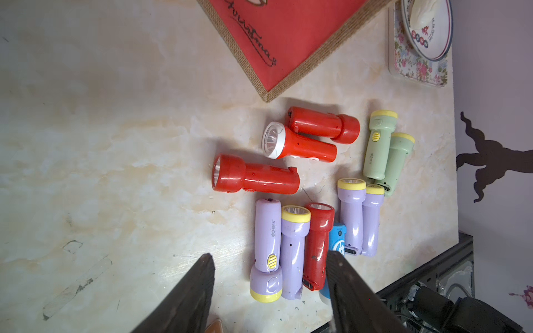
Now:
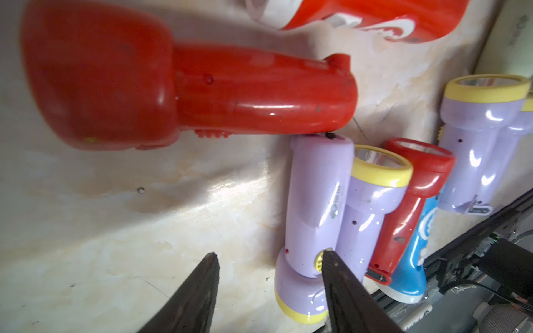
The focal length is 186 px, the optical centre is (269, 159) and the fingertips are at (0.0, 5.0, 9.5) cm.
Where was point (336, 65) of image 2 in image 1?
[291, 170]
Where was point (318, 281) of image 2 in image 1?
[271, 273]
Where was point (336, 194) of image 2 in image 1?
[273, 225]
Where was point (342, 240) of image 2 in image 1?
[286, 255]
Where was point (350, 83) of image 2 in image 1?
[296, 176]
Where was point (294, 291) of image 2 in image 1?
[258, 281]
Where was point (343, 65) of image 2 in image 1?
[294, 170]
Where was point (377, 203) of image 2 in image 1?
[297, 232]
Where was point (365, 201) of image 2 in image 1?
[292, 231]
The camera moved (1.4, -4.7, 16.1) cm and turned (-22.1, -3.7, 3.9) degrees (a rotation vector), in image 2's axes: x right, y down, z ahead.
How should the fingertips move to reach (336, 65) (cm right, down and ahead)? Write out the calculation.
Same point in image 1: (291, 170)
Lens distortion: small
Without the rotation = (291, 170) rotated by (22.1, 3.7, -3.9) degrees = (303, 94)
Disparity in x = 303 - 336 = -33 px
Pixels from centre = 303 - 269 = 34 px
Depth = (focal length × move right - pixels from centre × move ahead) / disparity = (186 × 1.4 - 34 × 16.1) / (-33) = (260.4 - 547.4) / (-33) = -287 / (-33) = 8.7 cm
Right of the camera ≈ 3.1 cm
Down from the camera ≈ -4.1 cm
Offset = (right, down, depth) - fingertips = (3.1, -4.1, 8.7) - (0.0, 5.0, 9.5) = (3.1, -9.1, -0.8) cm
Would the fingertips close on that exact spot? no
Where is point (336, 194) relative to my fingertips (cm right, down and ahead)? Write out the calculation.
Same point in image 1: (273, 225)
Lens distortion: small, but non-square pixels can throw off triangulation
Depth by eye ≈ 10.8 cm
Right of the camera = (x - centre x) × depth / focal length = (336 - 269) × 10.8 / 186 = 3.9 cm
Down from the camera = (y - centre y) × depth / focal length = (194 - 159) × 10.8 / 186 = 2.0 cm
Offset = (right, down, depth) - fingertips = (3.9, 2.0, 10.8) - (0.0, 5.0, 9.5) = (3.9, -3.0, 1.3) cm
Would the fingertips close on that exact spot? no
